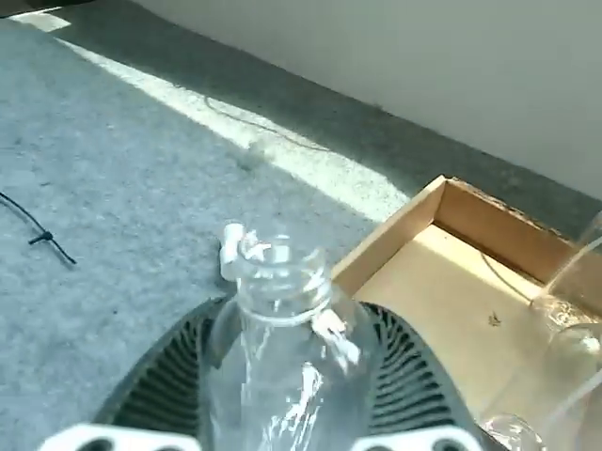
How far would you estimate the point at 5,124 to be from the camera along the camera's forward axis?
374mm

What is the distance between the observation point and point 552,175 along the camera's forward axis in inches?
15.48

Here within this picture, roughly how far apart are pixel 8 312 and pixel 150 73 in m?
0.311

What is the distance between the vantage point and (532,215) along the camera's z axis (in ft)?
1.160

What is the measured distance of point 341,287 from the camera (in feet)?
0.816

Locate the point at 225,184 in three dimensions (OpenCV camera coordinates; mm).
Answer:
(-70, -34, 344)

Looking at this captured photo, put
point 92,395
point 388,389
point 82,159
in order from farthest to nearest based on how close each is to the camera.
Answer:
1. point 82,159
2. point 92,395
3. point 388,389

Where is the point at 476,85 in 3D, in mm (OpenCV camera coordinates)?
(152, -129, 391)

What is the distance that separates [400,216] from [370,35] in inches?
9.35

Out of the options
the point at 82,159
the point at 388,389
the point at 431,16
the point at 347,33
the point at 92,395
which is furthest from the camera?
the point at 347,33

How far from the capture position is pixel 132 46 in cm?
51.1

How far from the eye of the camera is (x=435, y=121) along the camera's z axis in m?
0.432

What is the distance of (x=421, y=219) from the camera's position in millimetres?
311

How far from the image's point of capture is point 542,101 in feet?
1.202

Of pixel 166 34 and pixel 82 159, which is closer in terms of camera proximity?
pixel 82 159

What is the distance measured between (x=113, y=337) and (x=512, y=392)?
22.5 centimetres

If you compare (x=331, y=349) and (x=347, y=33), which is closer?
(x=331, y=349)

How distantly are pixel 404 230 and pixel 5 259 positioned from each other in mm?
262

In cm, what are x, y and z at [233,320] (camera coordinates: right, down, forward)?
(-2.0, 2.4, 10.9)

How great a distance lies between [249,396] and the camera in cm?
10.3

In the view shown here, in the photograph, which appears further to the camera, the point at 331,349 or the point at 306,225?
the point at 306,225

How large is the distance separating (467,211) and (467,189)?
1.7 centimetres

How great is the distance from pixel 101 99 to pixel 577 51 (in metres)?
0.425
